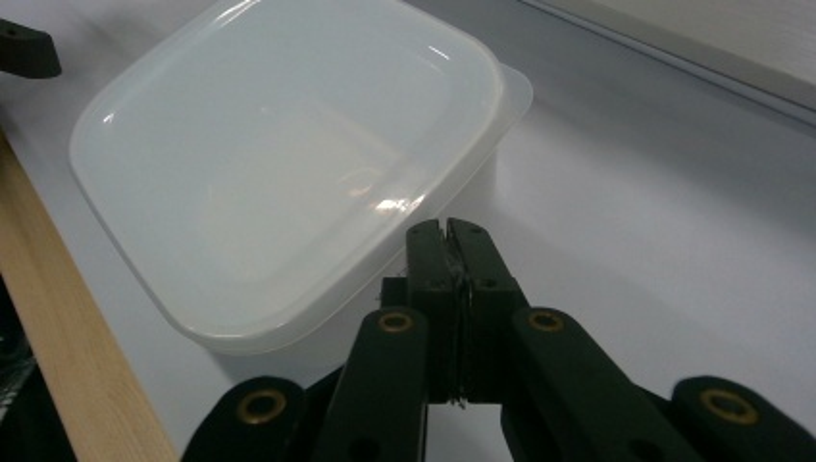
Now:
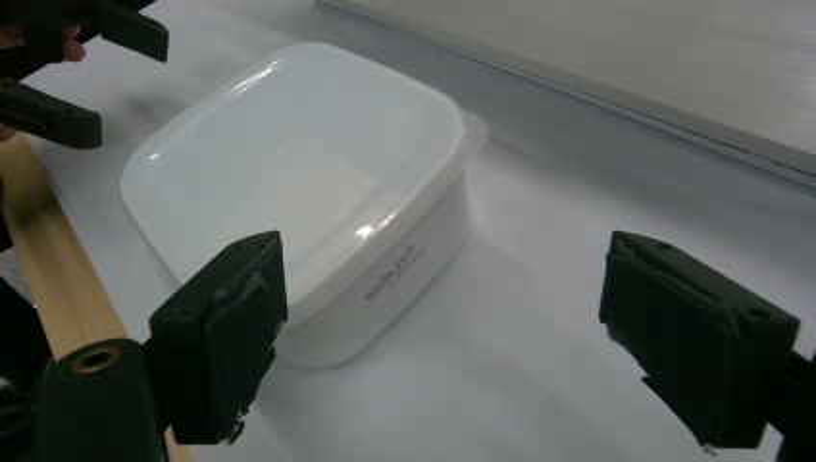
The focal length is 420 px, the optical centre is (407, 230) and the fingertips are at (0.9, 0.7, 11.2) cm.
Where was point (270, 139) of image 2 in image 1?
[255, 91]
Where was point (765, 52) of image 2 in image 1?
out of view
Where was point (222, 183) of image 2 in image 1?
[195, 150]
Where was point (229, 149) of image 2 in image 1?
[203, 102]
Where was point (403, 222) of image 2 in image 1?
[431, 207]
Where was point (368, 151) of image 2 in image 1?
[383, 111]
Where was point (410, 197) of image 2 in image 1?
[441, 176]
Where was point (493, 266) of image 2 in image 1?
[523, 249]
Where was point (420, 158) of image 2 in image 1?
[451, 125]
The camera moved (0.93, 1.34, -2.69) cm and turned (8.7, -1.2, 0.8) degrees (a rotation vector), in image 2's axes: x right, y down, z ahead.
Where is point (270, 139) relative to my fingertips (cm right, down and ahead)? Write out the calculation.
Same point in image 1: (255, 91)
Lens distortion: small
Corrected for the turn = (255, 91) rotated by (-8.7, 1.2, -0.8) degrees = (269, 162)
Parallax in y = 162 − 139 = 23 px
Pixels from centre = 162 − 230 = -68 px
Depth = (focal length × move down − pixels from centre × move ahead) ÷ parallax = (420 × 1.34 − (-68) × (-2.69)) ÷ 23 = (562.8 − 182.92) ÷ 23 = 379.88 ÷ 23 = 16.5 cm
Right of the camera = (x − centre x) × depth ÷ focal length = (270 − 407) × 16.5 ÷ 420 = -5.4 cm
Down from the camera = (y − centre y) × depth ÷ focal length = (139 − 230) × 16.5 ÷ 420 = -3.6 cm
Offset = (right, down, depth) − fingertips = (-5.4, -3.6, 16.5) − (0.9, 0.7, 11.2) = (-6.3, -4.3, 5.3) cm
Between the fingers? no
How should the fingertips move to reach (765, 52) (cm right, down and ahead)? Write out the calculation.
Same point in image 1: out of view, so can't triangulate
Estimated depth ≈ 19.9 cm
Right of the camera ≈ 17.1 cm
Down from the camera ≈ -8.5 cm
Offset = (right, down, depth) − fingertips = (17.1, -8.5, 19.9) − (0.9, 0.7, 11.2) = (16.2, -9.2, 8.7) cm
Between the fingers? no
